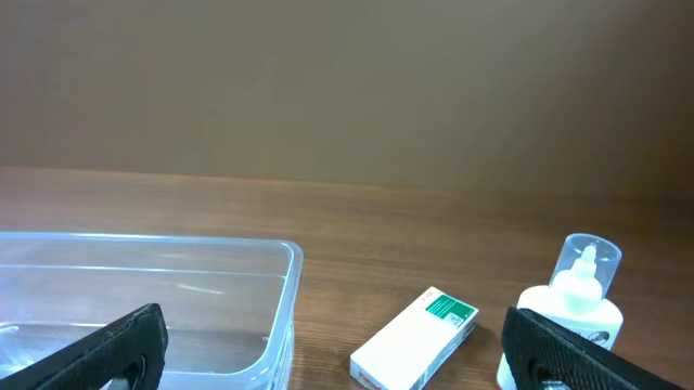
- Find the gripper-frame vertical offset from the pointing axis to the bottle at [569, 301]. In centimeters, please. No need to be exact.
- Down: 8 cm.
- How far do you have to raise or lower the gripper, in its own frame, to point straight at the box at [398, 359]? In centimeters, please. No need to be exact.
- Down: 16 cm.
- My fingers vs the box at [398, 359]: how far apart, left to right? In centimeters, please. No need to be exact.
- Right: 4 cm.
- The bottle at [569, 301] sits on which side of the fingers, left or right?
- Right.
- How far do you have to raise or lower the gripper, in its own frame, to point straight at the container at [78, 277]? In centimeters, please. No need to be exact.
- Down: 13 cm.
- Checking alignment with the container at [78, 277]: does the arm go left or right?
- Left.
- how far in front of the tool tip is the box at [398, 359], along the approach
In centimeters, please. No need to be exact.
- 12 cm.
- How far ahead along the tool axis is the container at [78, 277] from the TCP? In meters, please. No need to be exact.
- 0.19 m.
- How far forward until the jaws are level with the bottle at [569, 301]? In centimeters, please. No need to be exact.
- 10 cm.
